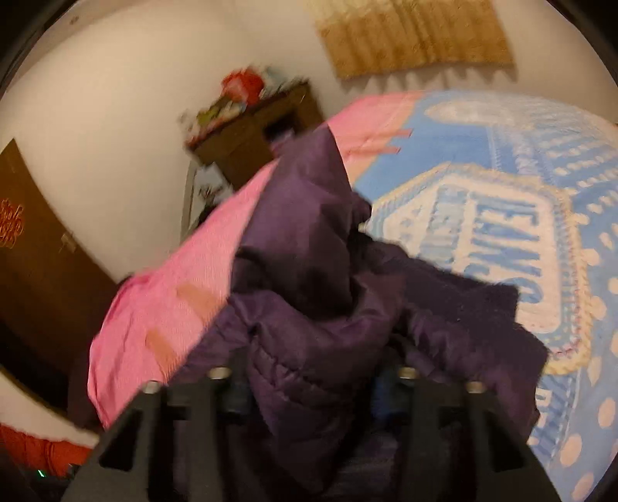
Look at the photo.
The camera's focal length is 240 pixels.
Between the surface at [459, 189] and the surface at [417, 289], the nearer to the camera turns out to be the surface at [417, 289].
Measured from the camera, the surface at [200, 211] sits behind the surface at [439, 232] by 63.4 inches.
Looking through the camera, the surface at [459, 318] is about 6.1 inches away.
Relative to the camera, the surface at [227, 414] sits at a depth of 2.5 inches.
